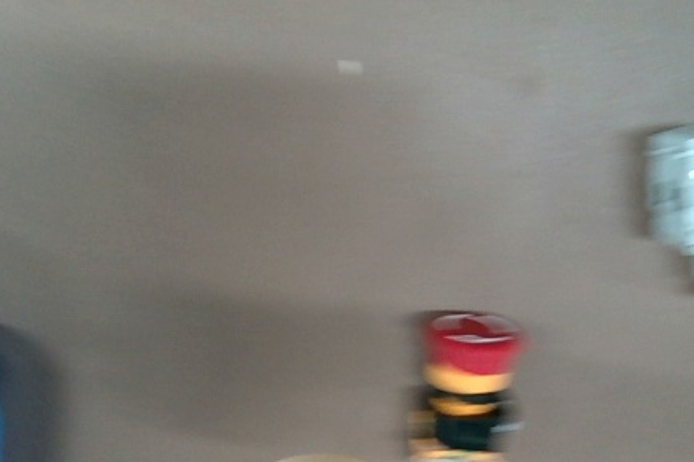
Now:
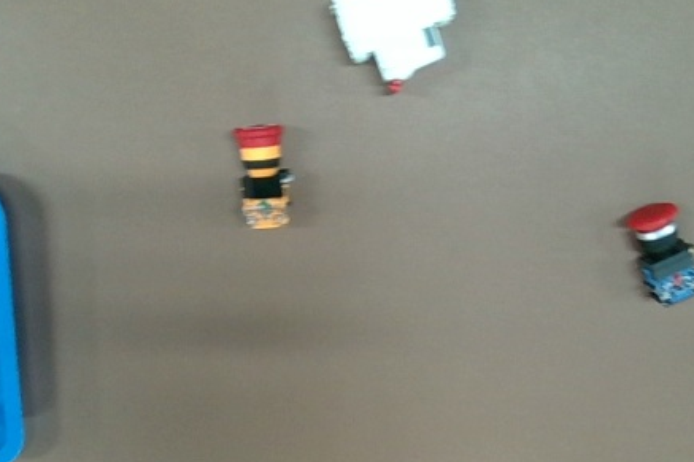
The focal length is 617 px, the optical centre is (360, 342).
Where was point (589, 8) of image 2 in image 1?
out of view
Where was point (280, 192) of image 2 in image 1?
[492, 442]
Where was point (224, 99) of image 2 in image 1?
[414, 260]
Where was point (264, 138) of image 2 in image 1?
[489, 357]
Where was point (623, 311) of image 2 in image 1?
out of view
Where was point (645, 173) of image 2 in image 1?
out of view
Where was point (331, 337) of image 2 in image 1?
out of view
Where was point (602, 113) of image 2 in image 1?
out of view
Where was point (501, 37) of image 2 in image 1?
out of view
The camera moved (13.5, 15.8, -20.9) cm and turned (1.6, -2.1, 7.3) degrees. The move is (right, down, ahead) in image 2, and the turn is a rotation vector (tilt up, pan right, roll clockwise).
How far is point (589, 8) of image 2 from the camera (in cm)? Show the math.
Same point in image 1: out of view, so can't triangulate
Depth by eye: about 45.1 cm
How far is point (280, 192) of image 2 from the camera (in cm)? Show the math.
Same point in image 1: (492, 442)
Lens distortion: small
With the camera's turn undone = (492, 442) rotated by (-1.6, 2.1, -7.3) degrees = (529, 441)
Shift in x = 529 - 280 = 249 px
Pixels from centre = 529 - 360 = 169 px
Depth = (focal length * move right - pixels from centre * move ahead) / shift = (617 * 13.5 - 169 * (-20.9)) / 249 = (8329.5 - (-3532.1)) / 249 = 11861.6 / 249 = 47.6 cm
